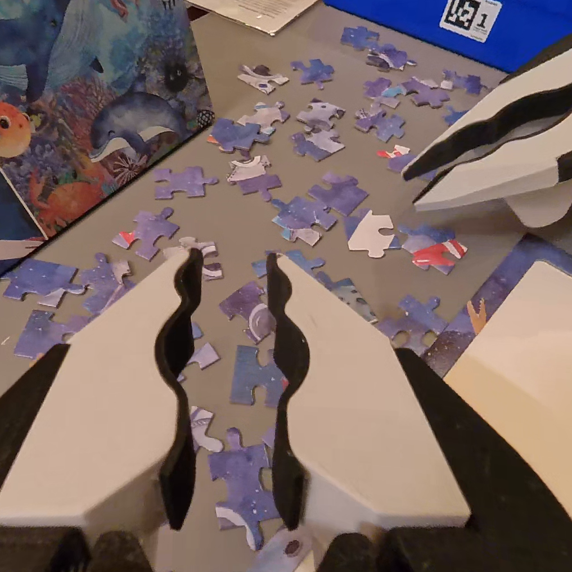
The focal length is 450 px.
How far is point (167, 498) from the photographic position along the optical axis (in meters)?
0.069

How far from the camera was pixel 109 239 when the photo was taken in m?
0.261

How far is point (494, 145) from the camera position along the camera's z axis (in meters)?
0.284

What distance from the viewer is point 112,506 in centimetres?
6.2

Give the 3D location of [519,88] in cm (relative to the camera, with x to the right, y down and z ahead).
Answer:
(11.7, -10.1, 25.2)

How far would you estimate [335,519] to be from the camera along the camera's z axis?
6.8 cm

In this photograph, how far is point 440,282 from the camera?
10.71 inches

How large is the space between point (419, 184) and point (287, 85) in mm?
137

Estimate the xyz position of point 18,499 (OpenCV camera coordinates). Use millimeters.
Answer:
(-39, 31, 61)

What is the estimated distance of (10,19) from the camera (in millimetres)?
206

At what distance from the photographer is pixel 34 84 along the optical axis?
22.3 cm

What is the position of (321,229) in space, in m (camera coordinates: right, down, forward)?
(0.019, -0.034, 0.285)

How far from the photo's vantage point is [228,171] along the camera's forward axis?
0.304 metres
